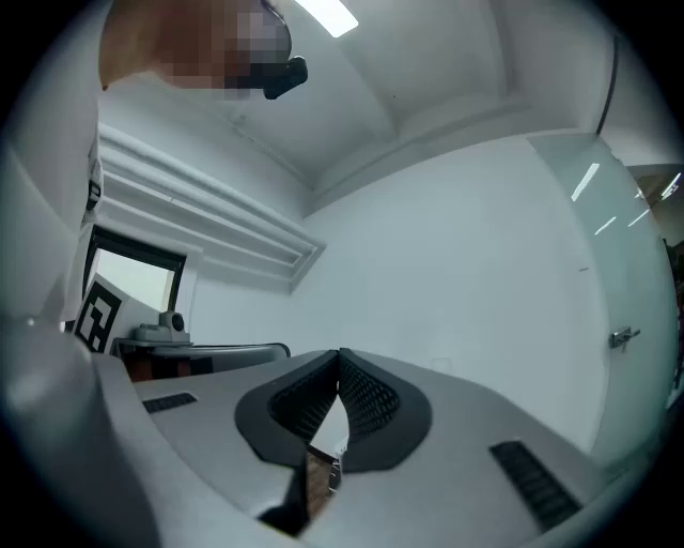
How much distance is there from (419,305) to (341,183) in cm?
170.8

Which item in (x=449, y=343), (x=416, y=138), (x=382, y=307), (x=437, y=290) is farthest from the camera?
(x=416, y=138)

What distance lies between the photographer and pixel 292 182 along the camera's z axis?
2.014 meters

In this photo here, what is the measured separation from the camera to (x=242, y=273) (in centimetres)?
128.3

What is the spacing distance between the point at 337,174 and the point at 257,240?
54.18 inches

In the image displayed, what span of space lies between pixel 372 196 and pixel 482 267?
3.474 ft

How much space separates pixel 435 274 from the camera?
940 millimetres

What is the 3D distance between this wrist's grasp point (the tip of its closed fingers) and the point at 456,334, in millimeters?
985

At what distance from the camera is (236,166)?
53.26 inches

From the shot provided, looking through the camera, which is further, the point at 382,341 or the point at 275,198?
the point at 275,198

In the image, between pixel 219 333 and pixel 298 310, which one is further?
pixel 298 310

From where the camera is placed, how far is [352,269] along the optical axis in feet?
4.313

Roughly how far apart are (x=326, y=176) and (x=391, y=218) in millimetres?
1474

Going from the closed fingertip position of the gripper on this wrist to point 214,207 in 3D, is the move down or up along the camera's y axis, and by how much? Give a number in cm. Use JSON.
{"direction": "up", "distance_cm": 50.5}

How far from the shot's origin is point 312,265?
159.9 centimetres

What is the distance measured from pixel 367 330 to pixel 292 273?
105.7 centimetres

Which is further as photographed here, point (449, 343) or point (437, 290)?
point (437, 290)

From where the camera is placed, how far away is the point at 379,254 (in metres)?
1.203

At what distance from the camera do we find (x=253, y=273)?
1.377 m

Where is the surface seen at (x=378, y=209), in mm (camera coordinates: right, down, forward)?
(295, -535, 1311)

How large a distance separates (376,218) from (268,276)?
1.145 meters

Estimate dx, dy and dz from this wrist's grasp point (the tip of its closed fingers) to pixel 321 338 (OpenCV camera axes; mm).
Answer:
(-190, 514, 1201)

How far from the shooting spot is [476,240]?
83.1 centimetres

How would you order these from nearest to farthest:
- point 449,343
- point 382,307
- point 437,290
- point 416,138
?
point 449,343, point 437,290, point 382,307, point 416,138

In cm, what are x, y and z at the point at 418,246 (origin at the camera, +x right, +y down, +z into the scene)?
(50.8, -17.3, 104.4)

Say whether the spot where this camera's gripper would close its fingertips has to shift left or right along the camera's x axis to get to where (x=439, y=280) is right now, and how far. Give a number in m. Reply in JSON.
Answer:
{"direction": "right", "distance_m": 0.598}

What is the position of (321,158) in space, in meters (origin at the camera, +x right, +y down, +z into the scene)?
(-0.328, -1.604, 2.011)
